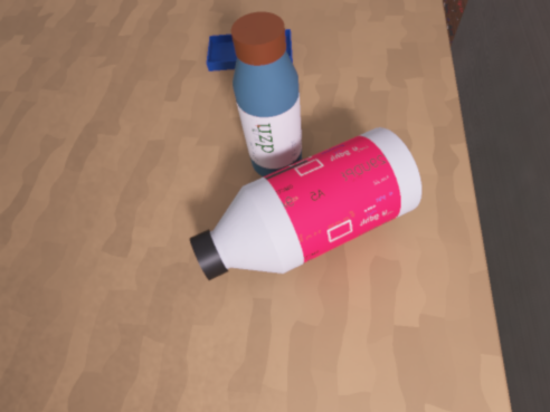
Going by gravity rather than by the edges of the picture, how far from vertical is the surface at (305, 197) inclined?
75 deg

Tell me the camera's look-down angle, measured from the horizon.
59 deg

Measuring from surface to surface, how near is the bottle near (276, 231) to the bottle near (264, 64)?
1.9 cm

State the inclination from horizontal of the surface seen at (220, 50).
0 deg

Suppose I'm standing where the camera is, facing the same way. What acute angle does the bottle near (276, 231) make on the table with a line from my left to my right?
25 deg

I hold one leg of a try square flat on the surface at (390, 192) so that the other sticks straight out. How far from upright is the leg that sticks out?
51 deg

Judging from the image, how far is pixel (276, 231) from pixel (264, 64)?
9.5 cm

